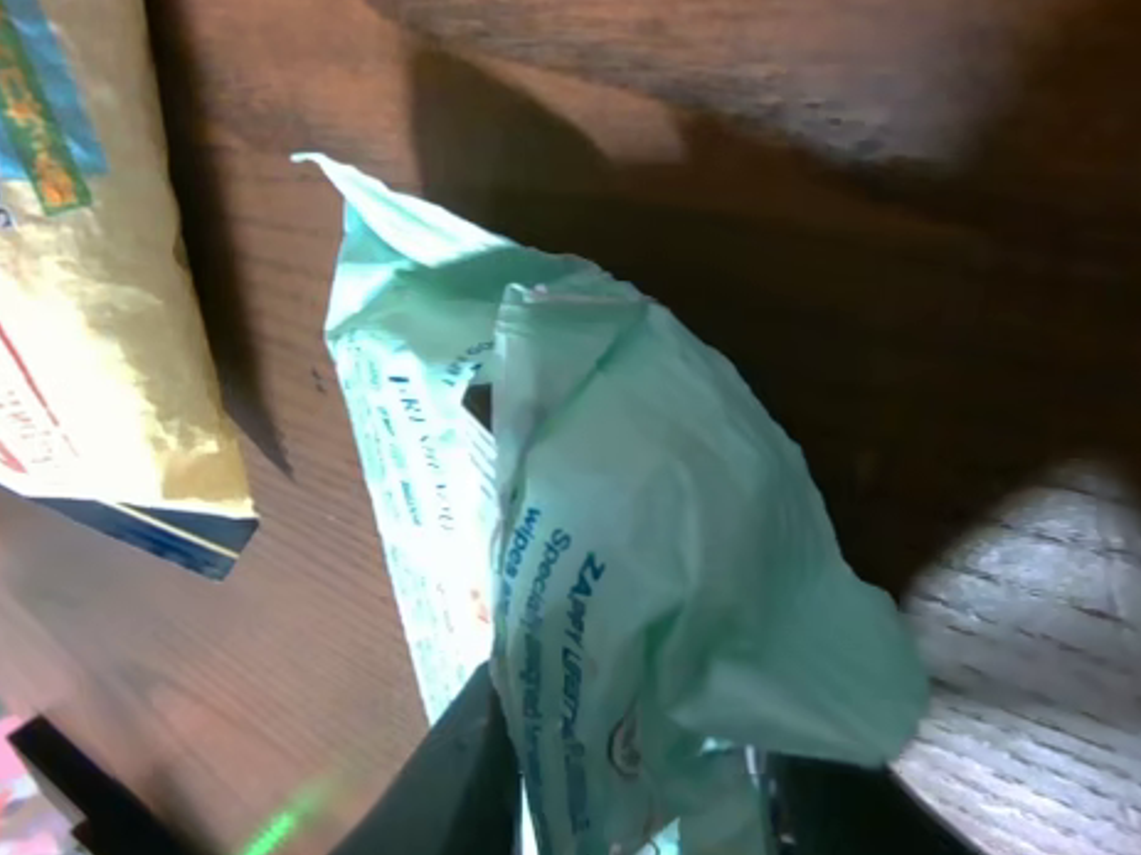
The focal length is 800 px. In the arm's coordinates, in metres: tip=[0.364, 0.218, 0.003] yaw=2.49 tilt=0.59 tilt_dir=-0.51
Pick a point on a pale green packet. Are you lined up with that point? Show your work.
Pale green packet: at (691, 641)
Where the gripper would land: (680, 641)
Error right in the picture ~ 0.015 m
Error up in the picture ~ 0.029 m
Picture right, in the arm's axes = (cos(yaw), sin(yaw)) = (cos(2.49), sin(2.49)) = (-0.795, 0.606)
Picture up, in the arm's axes = (-sin(yaw), cos(yaw)) = (-0.606, -0.795)
Move = error right * picture right + error up * picture up = 0.015 * (-0.795, 0.606) + 0.029 * (-0.606, -0.795) = (-0.029, -0.014) m
Target = tip + move = (0.364, 0.218) + (-0.029, -0.014) = (0.335, 0.204) m
Distance to move = sqrt((-0.029)**2 + (-0.014)**2) = 0.032 m
Lined up (within 0.02 m)? 0.032 >= 0.02, so no
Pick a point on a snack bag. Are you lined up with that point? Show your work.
Snack bag: at (18, 328)
Where the gripper would land: (680, 641)
Error right in the picture ~ -0.083 m
Error up in the picture ~ 0.038 m
Picture right, in the arm's axes = (cos(yaw), sin(yaw)) = (cos(2.49), sin(2.49)) = (-0.795, 0.606)
Picture up, in the arm's axes = (-sin(yaw), cos(yaw)) = (-0.606, -0.795)
Move = error right * picture right + error up * picture up = -0.083 * (-0.795, 0.606) + 0.038 * (-0.606, -0.795) = (0.043, -0.081) m
Target = tip + move = (0.364, 0.218) + (0.043, -0.081) = (0.407, 0.137) m
Distance to move = sqrt(0.043**2 + (-0.081)**2) = 0.092 m
Lined up (within 0.02 m)? 0.092 >= 0.02, so no
